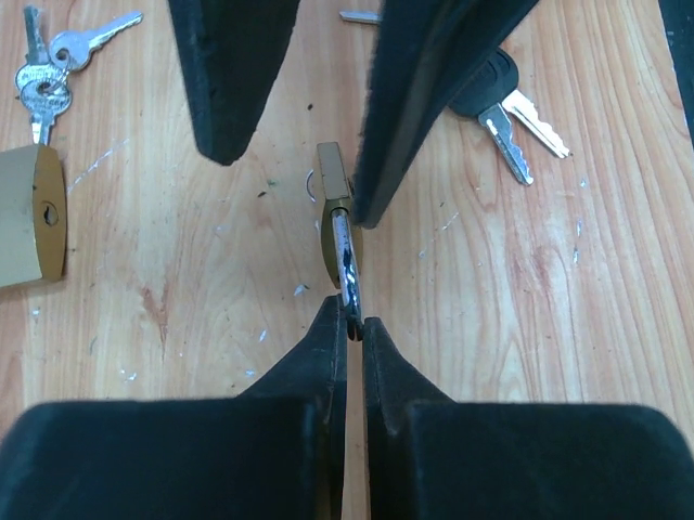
Please report the distance between the lens and the spot at (x=401, y=289).
About 16.8 cm.

depth check: the spot at (x=540, y=173) beyond the spot at (x=378, y=392)?
Yes.

For this photo, is the spot at (x=618, y=232) or the spot at (x=286, y=100) closer to the camera?
The spot at (x=618, y=232).

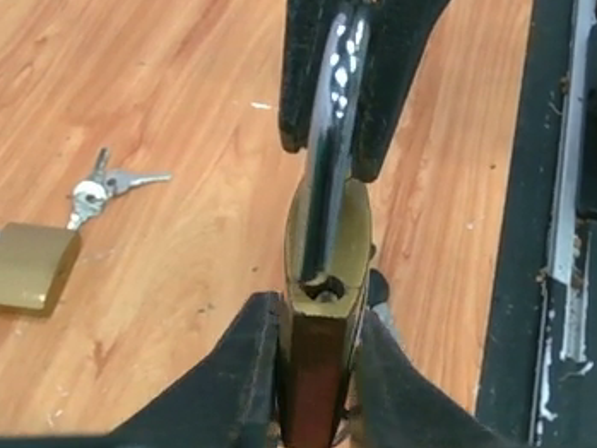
Please report the distance between the lens and the spot at (x=577, y=212).
About 46.2 cm.

depth check: the spot at (x=165, y=308) beyond the spot at (x=414, y=159)?
No.

For this photo, is the spot at (x=484, y=48) or the spot at (x=214, y=236) closer to the camera?
The spot at (x=214, y=236).

